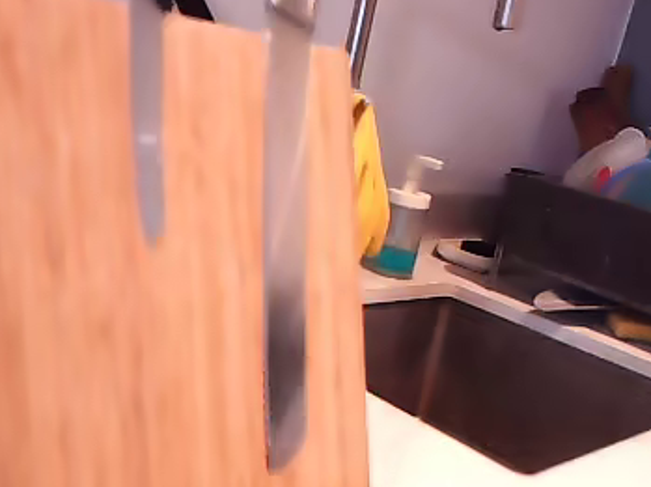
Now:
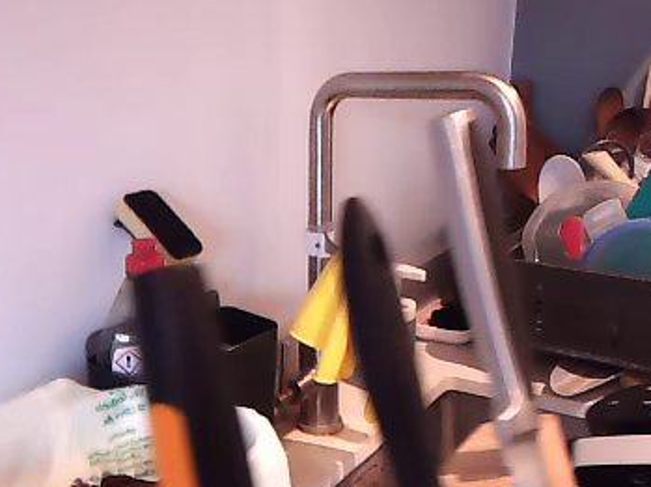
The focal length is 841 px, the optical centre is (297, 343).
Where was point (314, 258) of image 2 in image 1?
hidden
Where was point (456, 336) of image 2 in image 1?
[477, 262]
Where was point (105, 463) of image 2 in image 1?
hidden
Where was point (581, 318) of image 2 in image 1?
[582, 246]
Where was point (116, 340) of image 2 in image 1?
hidden
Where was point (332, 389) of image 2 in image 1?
hidden
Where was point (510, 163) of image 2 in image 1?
[506, 22]
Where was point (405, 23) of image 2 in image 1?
out of view
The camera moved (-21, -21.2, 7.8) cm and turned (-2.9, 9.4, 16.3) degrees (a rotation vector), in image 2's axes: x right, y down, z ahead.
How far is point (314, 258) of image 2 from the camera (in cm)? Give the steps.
Same point in image 1: hidden, so can't triangulate
Depth ≈ 85.6 cm
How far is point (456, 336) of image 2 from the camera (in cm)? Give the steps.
Same point in image 1: (477, 262)
Lens distortion: small
Corrected for the turn = (477, 262) rotated by (2.9, -9.4, -16.3) degrees = (304, 194)
Disparity in x = 304 − 456 = -152 px
Pixels from centre = 304 − 297 = 7 px
Depth = (focal length × move right − pixels from centre × move ahead) / disparity = (841 × (-21) − 7 × 7.8) / (-152) = (-17661 − 54.6) / (-152) = -17715.6 / (-152) = 116.5 cm
